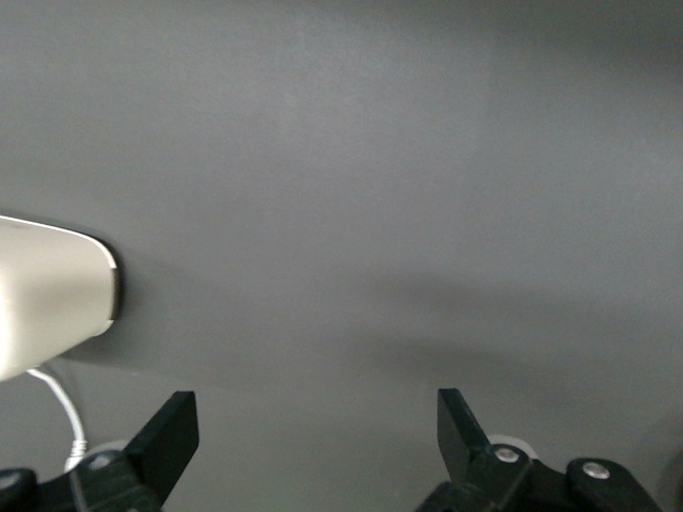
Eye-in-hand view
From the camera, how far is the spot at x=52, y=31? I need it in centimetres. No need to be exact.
That's 47 cm.
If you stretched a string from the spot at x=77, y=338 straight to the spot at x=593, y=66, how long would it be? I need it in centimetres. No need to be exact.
Roughly 64 cm.
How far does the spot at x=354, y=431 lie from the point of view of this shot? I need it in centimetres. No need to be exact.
Approximately 54 cm.
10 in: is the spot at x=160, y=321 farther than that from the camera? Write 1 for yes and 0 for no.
1
